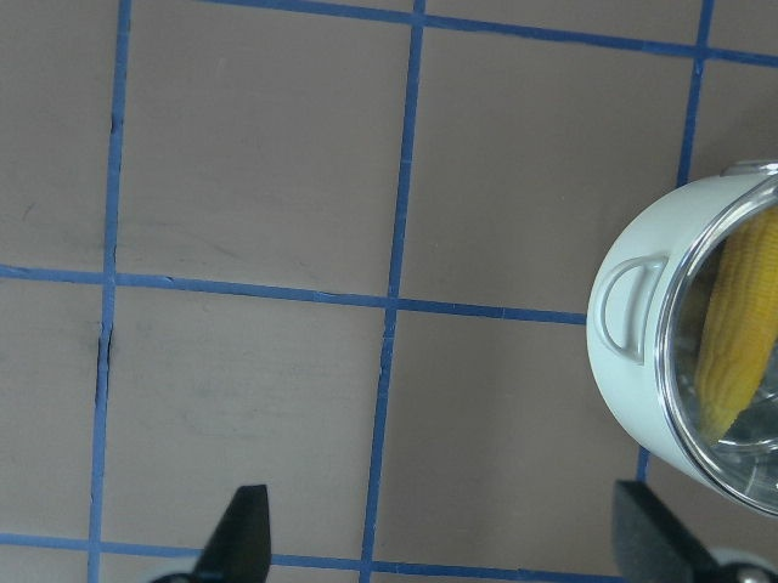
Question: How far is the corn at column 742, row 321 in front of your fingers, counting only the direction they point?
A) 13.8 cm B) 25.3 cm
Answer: B

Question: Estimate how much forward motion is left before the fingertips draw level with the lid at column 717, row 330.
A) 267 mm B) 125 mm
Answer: A

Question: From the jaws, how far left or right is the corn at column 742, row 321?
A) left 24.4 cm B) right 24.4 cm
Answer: B

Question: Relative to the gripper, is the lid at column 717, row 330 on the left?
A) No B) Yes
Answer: A

